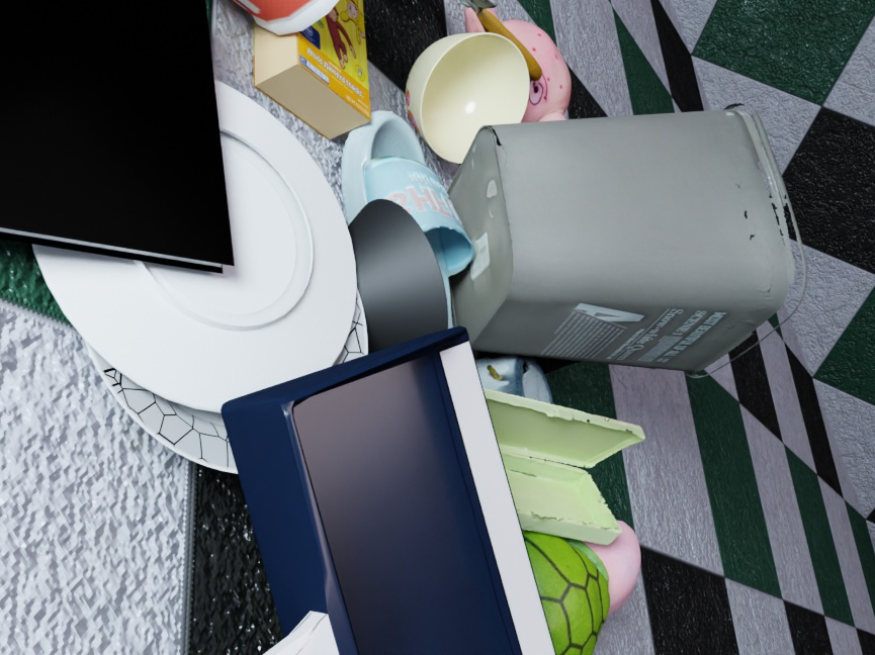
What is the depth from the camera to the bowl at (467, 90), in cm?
85.5
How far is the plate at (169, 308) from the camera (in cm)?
51.4
